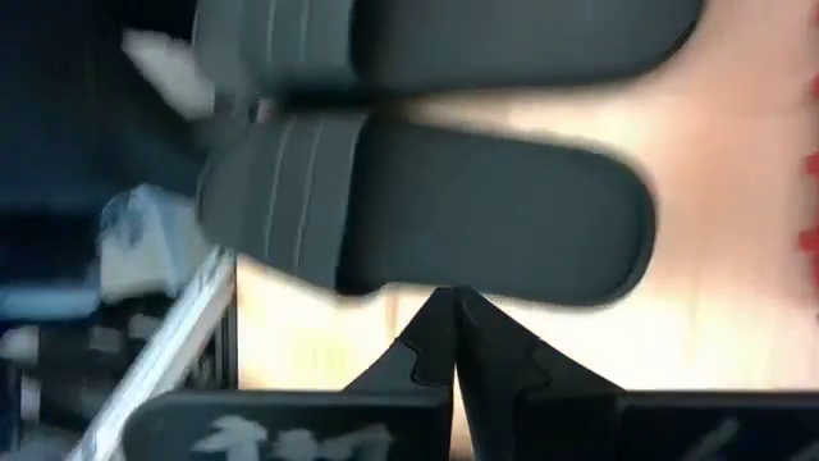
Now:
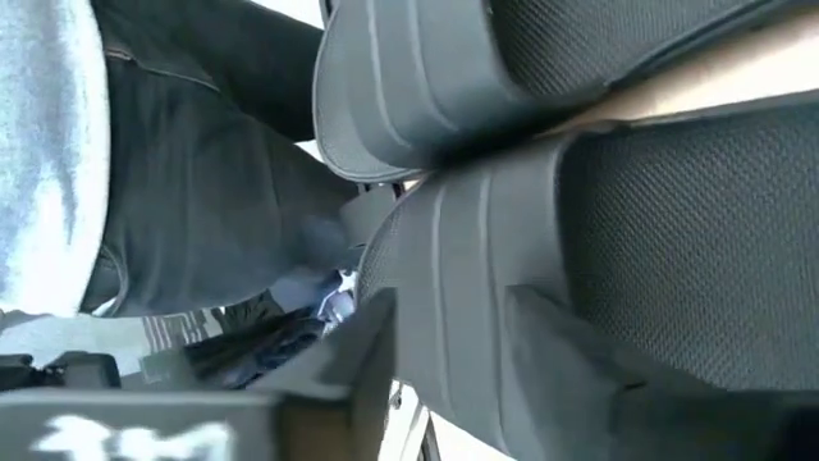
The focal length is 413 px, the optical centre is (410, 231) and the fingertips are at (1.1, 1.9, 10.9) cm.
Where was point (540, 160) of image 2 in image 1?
[352, 127]
